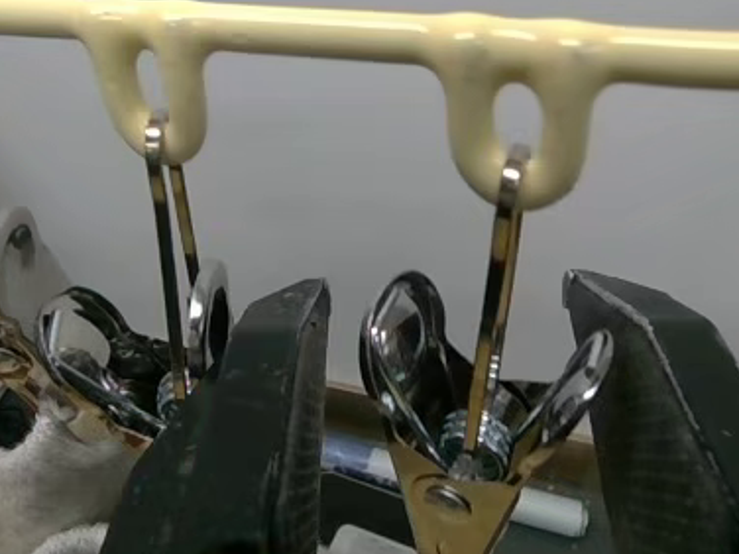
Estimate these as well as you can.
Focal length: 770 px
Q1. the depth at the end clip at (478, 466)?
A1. 3.9 in

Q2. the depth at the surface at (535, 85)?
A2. 3.3 in

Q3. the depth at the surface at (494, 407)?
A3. 3.9 in

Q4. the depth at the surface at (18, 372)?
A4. 5.6 in

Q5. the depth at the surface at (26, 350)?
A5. 5.1 in

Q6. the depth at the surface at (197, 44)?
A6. 3.7 in

